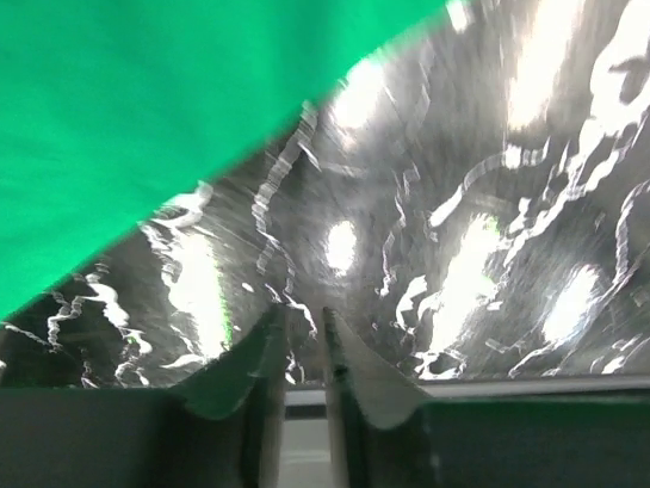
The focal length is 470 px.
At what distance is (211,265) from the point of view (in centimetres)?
19.7

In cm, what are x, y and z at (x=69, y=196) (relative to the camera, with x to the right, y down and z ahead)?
(-8.8, -1.7, 15.8)

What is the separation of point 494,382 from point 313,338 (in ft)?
0.400

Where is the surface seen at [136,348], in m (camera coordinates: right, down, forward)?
(-0.096, 0.053, 0.232)

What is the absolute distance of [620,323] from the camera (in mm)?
249

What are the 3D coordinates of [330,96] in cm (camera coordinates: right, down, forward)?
(0.2, -4.8, 15.1)

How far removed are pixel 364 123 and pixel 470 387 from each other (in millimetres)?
193

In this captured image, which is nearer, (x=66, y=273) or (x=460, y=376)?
(x=66, y=273)

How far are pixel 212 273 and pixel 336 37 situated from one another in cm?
11.1

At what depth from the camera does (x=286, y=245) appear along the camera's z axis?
19.3cm

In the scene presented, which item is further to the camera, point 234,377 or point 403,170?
point 403,170

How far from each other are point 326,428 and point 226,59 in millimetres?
241

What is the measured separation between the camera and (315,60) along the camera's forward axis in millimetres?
138

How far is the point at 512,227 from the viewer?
196 mm

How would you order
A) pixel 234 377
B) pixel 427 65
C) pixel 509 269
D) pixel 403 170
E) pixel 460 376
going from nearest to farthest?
pixel 234 377, pixel 427 65, pixel 403 170, pixel 509 269, pixel 460 376

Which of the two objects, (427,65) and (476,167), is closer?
(427,65)

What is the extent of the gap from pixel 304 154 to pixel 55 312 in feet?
0.459

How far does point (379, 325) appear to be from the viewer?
0.234 meters

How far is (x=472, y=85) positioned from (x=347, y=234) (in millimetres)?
72

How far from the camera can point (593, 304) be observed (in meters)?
0.236

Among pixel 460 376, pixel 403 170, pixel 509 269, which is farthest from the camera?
pixel 460 376

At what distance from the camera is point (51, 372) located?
0.788 feet

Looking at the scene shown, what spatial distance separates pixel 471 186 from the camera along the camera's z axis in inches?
7.09
